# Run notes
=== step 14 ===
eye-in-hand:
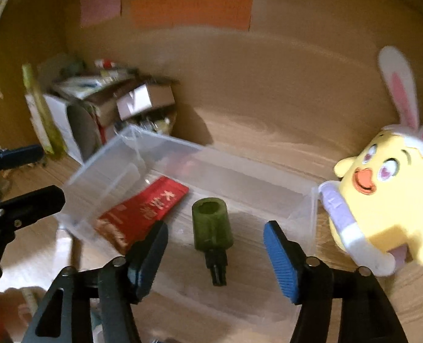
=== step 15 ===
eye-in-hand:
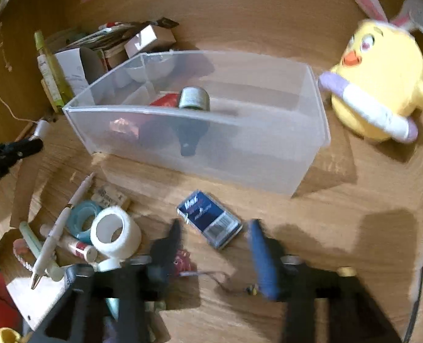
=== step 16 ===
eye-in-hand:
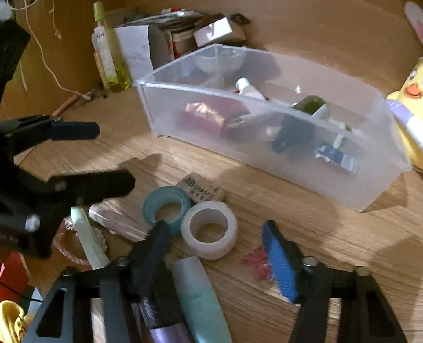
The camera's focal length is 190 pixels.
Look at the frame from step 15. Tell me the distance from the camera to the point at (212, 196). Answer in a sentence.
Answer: I'd say 167 mm.
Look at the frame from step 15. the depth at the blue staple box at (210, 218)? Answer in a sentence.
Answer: It's 145 mm away.
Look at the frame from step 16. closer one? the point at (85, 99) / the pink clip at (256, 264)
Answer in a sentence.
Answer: The pink clip at (256, 264) is the nearer one.
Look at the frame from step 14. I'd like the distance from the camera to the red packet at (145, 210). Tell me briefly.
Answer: Around 225 mm.
